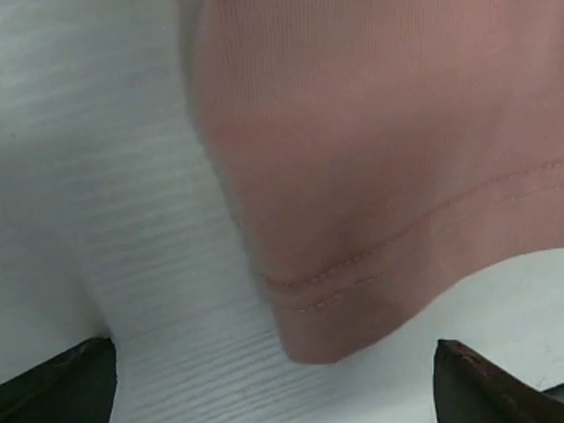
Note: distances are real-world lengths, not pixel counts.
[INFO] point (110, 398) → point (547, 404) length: 0.099 m
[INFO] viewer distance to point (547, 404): 0.096 m
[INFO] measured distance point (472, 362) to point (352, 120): 0.055 m
